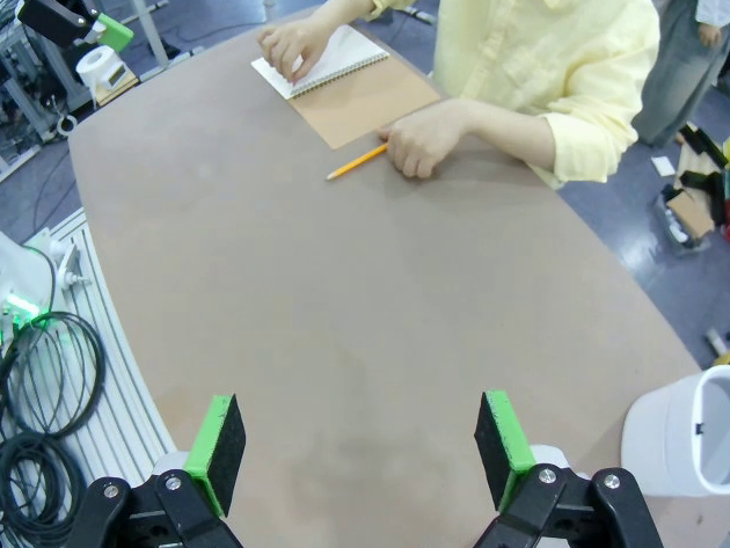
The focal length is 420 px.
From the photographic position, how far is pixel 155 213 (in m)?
0.55

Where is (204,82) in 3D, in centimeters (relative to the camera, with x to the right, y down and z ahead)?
(-28.8, -34.5, 66.9)

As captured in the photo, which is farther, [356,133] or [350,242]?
[356,133]

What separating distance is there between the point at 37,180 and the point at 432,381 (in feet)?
7.52

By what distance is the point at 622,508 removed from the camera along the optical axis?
0.07 meters

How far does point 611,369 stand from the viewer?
1.473 feet

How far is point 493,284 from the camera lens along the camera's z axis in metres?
0.50

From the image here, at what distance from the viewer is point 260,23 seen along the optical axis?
2235mm

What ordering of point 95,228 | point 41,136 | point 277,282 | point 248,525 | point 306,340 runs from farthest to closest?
1. point 41,136
2. point 95,228
3. point 277,282
4. point 306,340
5. point 248,525

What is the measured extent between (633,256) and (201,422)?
1.74 m

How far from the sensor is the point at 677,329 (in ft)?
4.58

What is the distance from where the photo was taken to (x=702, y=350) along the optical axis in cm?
135.7

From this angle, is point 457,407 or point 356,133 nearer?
point 457,407

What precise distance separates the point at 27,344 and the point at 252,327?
0.50 metres

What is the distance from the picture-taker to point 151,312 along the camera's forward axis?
48.4cm

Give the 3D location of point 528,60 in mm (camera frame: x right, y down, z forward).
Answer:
(251, -330, 560)

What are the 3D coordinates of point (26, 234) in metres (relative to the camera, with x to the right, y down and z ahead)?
(-1.649, -0.205, 1.576)

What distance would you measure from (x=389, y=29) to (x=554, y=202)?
2006 millimetres

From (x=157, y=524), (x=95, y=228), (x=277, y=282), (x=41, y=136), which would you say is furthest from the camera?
(x=41, y=136)

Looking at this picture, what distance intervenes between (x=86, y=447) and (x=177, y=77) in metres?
0.67

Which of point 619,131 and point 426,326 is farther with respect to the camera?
point 619,131

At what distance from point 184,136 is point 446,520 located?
0.65 meters

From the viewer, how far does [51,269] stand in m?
0.65
